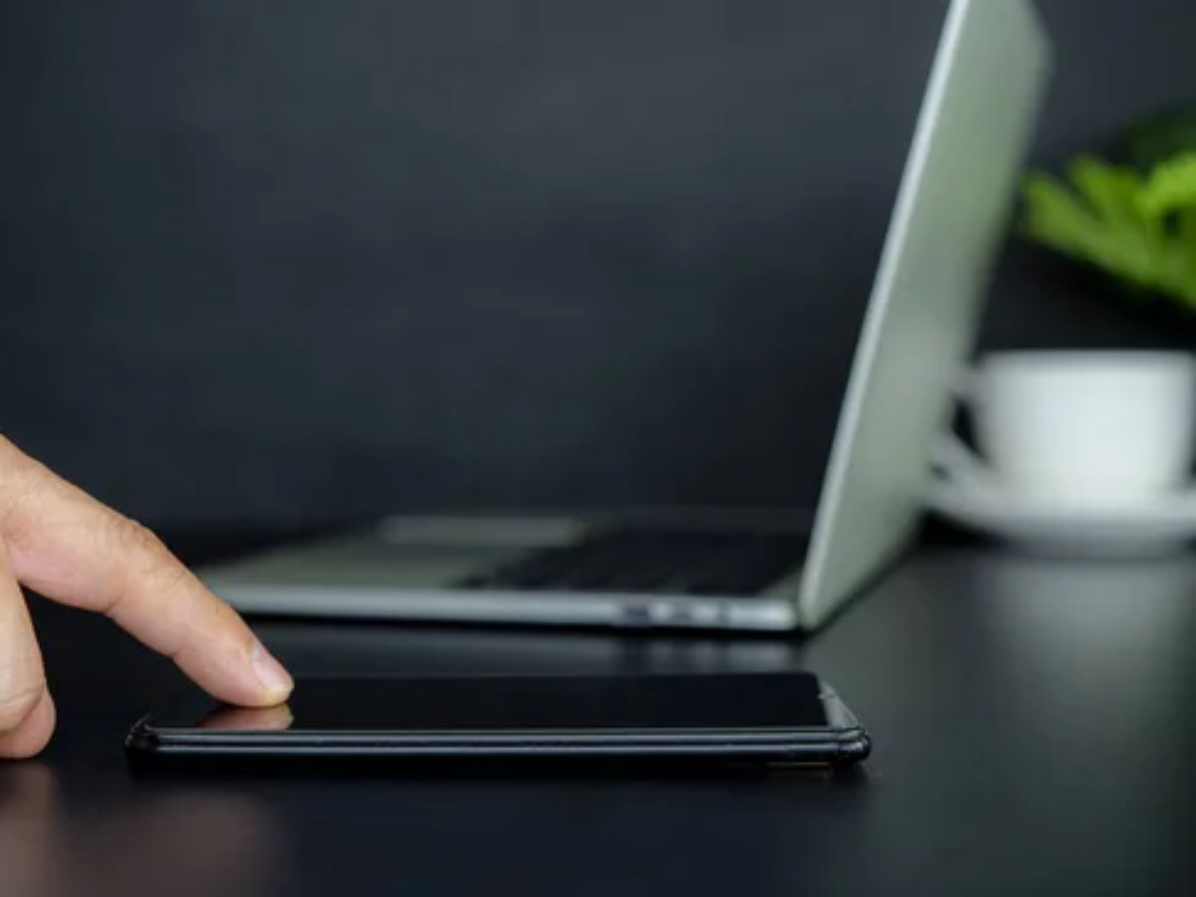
Which one is farther, camera-wise: the black smartphone at pixel 515,724 or the cup handle at pixel 959,449?
cup handle
Tell me which of the laptop keyboard at pixel 653,564 and the phone screen at pixel 528,707 is more distant from the lens.
laptop keyboard
Pixel 689,398 — depth in centimetres? Digits only.
118.2
How far off is the phone screen at pixel 528,707 from the black smartphone at pixel 515,724 in centimetres? Digits only.
1.7
What depth would a depth sensor at the camera report for pixel 285,172 in centimetres? Digits only.
120.8
what's the real distance the laptop keyboard at pixel 653,564 to the cup handle at pixel 959,449
(Unit: centimetres) Digits only.
20.6
Could you work out the distance between pixel 359,28 and pixel 285,172 in centimetres? Digits only.
6.9
Tell me the distance between the camera and pixel 359,28. (Unit: centimetres) Digits only.
120.2
